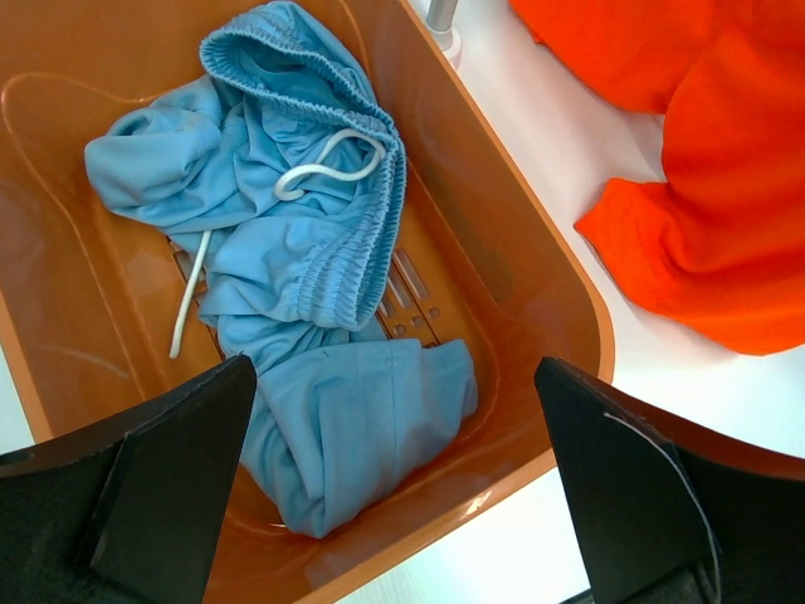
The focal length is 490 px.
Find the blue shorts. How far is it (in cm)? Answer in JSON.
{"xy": [302, 290], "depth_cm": 32.9}
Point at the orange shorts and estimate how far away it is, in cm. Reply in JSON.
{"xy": [703, 239], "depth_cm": 41.7}
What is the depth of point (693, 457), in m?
0.074
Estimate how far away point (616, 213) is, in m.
0.451
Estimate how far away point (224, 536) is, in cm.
31.5
